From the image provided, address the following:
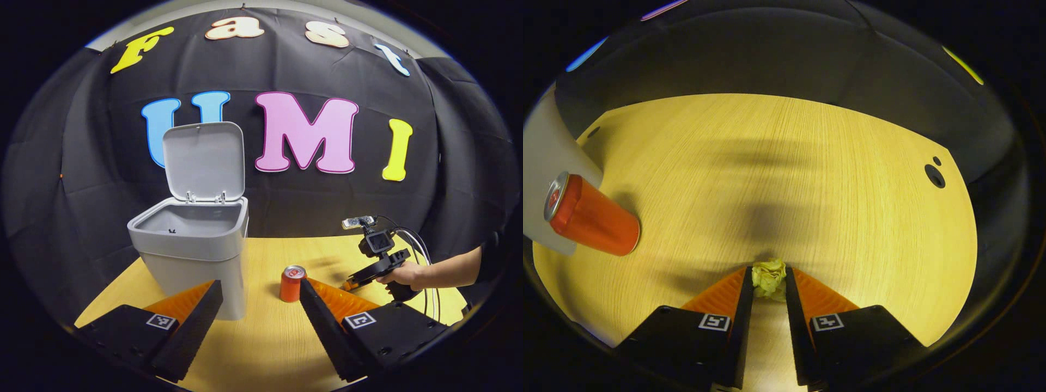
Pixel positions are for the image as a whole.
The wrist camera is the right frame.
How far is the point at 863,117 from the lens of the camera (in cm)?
31.0

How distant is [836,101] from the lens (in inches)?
12.55

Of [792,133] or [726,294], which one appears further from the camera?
[792,133]

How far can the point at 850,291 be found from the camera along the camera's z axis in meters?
0.146

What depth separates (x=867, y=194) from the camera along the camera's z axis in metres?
0.208

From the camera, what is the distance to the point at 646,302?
0.106m

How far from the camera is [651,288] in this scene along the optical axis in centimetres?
11.7

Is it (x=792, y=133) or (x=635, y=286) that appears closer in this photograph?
(x=635, y=286)

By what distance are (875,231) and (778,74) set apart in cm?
34.5

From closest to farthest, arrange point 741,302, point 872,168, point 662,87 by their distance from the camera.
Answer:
point 741,302 < point 872,168 < point 662,87

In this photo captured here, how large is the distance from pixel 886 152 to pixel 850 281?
0.782ft

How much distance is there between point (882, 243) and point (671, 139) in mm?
349

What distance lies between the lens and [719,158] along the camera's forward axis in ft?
0.696

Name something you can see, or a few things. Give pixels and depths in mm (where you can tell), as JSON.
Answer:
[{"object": "grey garbage bin", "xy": [539, 163]}, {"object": "wooden desktop", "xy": [792, 163], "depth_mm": 218}, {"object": "crumpled paper", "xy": [770, 277], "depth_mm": 125}, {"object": "red pop can", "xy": [593, 216]}]

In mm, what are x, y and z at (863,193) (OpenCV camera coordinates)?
(102, -4, 208)

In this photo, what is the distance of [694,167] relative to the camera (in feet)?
0.660

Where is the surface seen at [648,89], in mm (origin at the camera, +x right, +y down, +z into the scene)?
(-337, -330, 263)

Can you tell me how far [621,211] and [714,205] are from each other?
0.108m
